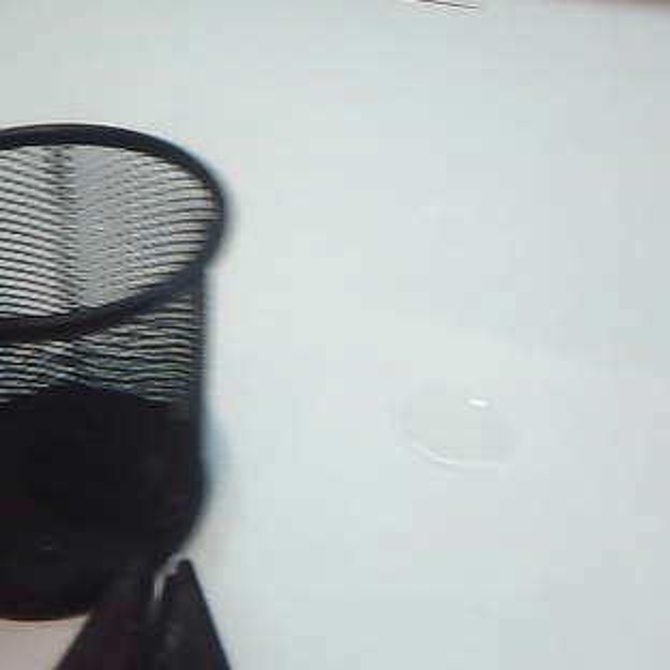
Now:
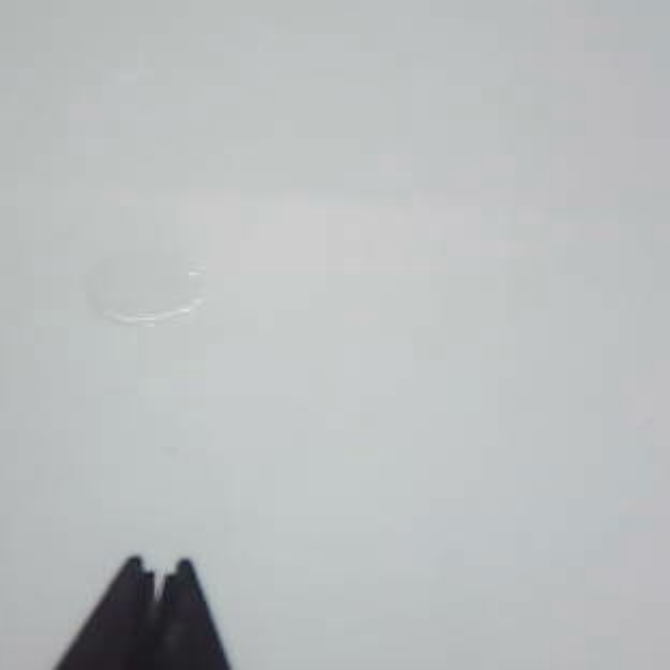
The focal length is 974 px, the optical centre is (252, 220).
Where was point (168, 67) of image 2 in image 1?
[483, 208]
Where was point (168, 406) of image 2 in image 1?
[478, 564]
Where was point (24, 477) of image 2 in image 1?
[336, 601]
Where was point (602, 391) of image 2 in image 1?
out of view
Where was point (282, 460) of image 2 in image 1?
[595, 652]
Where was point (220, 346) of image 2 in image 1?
[531, 512]
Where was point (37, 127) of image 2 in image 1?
[355, 247]
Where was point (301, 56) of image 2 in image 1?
[621, 220]
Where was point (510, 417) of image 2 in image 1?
out of view
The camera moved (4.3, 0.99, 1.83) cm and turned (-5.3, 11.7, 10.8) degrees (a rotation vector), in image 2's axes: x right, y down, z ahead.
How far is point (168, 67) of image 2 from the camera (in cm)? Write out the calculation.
In image 1: (483, 208)
Lens distortion: small
Without the rotation = (483, 208) rotated by (5.3, -11.7, -10.8) degrees = (267, 95)
Parallax in x = 267 - 168 = 99 px
Pixels from centre = 267 - 252 = 15 px
Depth = (focal length * move right - pixels from centre * move ahead) / parallax = (974 * 4.3 - 15 * 1.83) / 99 = (4188.2 - 27.45) / 99 = 4160.75 / 99 = 42.0 cm
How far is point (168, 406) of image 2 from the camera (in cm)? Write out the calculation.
In image 1: (478, 564)
Lens distortion: small
Without the rotation = (478, 564) rotated by (5.3, -11.7, -10.8) degrees = (321, 430)
Parallax in x = 321 - 168 = 153 px
Pixels from centre = 321 - 252 = 69 px
Depth = (focal length * move right - pixels from centre * move ahead) / parallax = (974 * 4.3 - 69 * 1.83) / 153 = (4188.2 - 126.27) / 153 = 4061.93 / 153 = 26.5 cm
